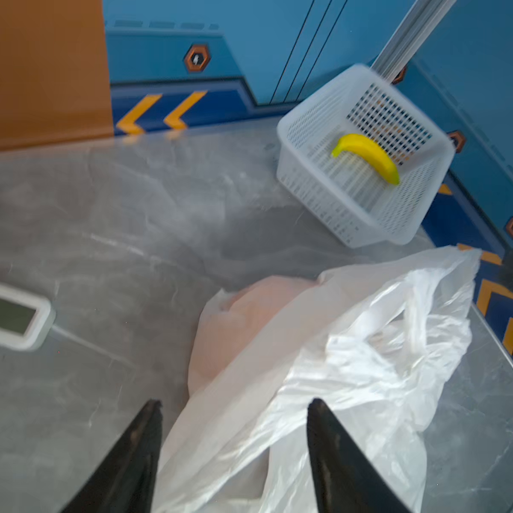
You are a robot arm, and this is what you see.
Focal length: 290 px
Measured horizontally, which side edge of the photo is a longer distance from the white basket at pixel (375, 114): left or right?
left

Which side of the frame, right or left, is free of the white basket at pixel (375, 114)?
left

